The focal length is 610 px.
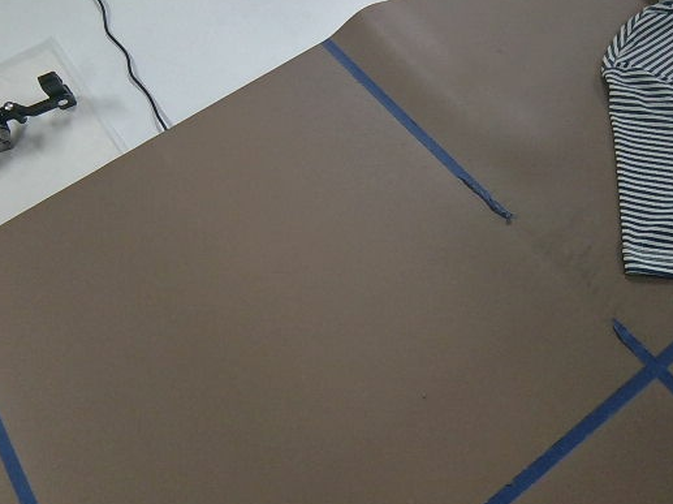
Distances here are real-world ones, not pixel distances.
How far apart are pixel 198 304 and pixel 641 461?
1.082ft

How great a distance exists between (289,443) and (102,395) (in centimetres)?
14.3

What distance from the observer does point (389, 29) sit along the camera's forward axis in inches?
23.08

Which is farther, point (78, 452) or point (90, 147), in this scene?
point (90, 147)

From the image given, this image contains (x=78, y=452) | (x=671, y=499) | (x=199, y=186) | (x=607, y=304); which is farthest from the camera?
(x=199, y=186)

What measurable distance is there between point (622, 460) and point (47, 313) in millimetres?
431

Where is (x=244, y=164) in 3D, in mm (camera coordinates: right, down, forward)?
(-81, -76, 527)

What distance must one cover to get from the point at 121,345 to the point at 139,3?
510mm

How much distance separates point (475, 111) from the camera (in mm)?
540

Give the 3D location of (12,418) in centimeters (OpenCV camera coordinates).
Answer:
(-23.5, 12.1, 43.7)

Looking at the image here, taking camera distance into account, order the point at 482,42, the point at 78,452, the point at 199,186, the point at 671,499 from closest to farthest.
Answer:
the point at 671,499, the point at 78,452, the point at 199,186, the point at 482,42

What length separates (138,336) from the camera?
0.46m

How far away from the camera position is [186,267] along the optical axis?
19.10 inches

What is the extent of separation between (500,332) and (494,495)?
11.2 cm

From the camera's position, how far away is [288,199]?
0.51 m

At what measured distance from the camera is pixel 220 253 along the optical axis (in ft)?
1.60

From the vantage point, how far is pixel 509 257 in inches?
18.79

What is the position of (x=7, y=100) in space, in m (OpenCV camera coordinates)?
(-0.392, -0.180, 0.706)

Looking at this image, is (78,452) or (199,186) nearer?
(78,452)

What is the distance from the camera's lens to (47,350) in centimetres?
45.9

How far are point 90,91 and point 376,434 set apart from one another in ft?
1.75

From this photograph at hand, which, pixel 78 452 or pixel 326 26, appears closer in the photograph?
pixel 78 452

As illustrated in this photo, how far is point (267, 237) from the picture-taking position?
1.621ft
